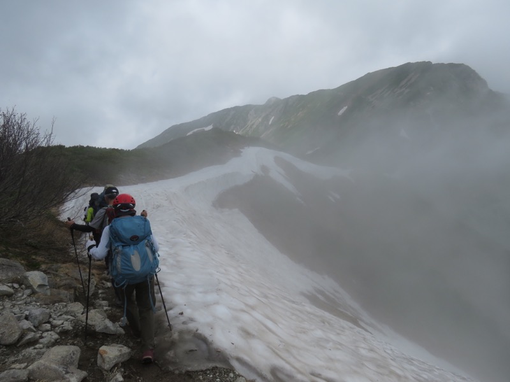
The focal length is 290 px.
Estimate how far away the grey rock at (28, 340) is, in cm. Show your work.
Edge pixels: (17, 343), (40, 334)
True size ≈ 35.0 cm
Size in the image = √((40 − 17)² + (343 − 334)²) = 25 px
Distance from the camera = focal length × true size / size in the image = 290 × 35.0 / 25 = 406.0 cm
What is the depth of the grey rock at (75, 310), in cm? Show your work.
Edge pixels: (65, 311), (84, 311)
True size ≈ 32.7 cm
Size in the image = 84 − 65 = 19 px
Distance from the camera = focal length × true size / size in the image = 290 × 32.7 / 19 = 499.1 cm
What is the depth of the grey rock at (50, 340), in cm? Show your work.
Edge pixels: (54, 331), (43, 346)
True size ≈ 26.4 cm
Size in the image = √((54 − 43)² + (346 − 331)²) = 19 px
Distance from the camera = focal length × true size / size in the image = 290 × 26.4 / 19 = 402.9 cm
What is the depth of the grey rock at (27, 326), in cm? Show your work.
Edge pixels: (18, 319), (36, 331)
True size ≈ 30.7 cm
Size in the image = √((36 − 18)² + (331 − 319)²) = 22 px
Distance from the camera = focal length × true size / size in the image = 290 × 30.7 / 22 = 404.7 cm
